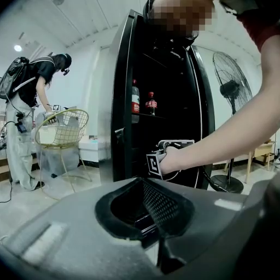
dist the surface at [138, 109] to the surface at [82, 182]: 104.0 cm.
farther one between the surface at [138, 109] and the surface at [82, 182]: The surface at [82, 182].
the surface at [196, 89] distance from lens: 28.6 cm.
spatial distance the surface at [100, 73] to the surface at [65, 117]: 107.3 cm.
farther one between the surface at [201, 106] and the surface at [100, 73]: The surface at [100, 73].
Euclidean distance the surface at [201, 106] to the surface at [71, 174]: 148.0 cm.
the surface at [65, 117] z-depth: 85.2 cm.
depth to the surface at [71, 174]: 89.3 cm.
